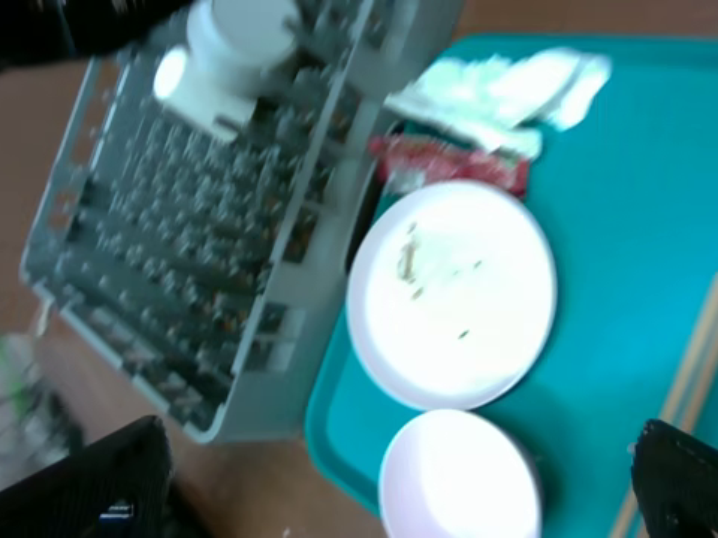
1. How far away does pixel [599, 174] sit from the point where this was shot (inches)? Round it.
about 14 inches
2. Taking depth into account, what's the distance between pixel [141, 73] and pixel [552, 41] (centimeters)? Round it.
about 57 centimeters
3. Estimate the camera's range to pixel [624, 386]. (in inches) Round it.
about 12 inches
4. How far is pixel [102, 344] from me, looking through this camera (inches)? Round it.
about 21 inches
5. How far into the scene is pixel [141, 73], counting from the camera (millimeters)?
about 702 millimeters
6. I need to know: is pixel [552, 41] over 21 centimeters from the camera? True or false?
true
